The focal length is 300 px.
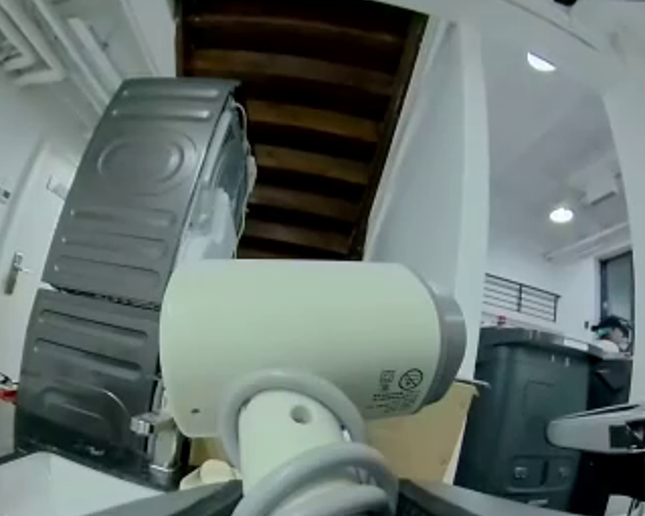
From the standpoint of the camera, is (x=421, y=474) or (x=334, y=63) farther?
(x=334, y=63)

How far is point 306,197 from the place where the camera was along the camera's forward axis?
7.335ft

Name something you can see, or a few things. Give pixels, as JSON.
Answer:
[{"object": "grey cord", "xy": [314, 508]}]

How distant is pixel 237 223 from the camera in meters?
1.37

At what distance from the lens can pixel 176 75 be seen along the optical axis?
5.563 feet

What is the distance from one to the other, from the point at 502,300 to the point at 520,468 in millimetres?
4555

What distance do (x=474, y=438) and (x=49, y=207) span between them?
3.43m

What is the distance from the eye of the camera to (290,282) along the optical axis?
118 millimetres

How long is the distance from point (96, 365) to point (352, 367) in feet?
3.18

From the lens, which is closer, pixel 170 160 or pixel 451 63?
pixel 170 160

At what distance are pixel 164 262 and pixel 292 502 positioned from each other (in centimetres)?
91.9

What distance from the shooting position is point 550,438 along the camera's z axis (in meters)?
0.20

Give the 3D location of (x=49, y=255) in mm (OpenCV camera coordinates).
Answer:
(-911, -55, 840)

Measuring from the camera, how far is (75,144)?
2.38 metres

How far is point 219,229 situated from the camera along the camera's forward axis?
3.565 ft

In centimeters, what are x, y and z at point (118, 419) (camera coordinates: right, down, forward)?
(-60.2, 44.0, 69.8)

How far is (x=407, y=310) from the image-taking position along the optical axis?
12.0 centimetres

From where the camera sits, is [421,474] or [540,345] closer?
[421,474]
